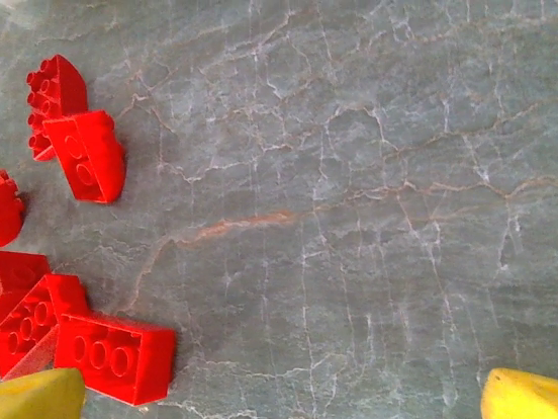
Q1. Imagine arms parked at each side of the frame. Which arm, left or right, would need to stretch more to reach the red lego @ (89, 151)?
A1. right

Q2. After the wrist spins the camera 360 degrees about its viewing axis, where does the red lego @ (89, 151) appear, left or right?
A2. left

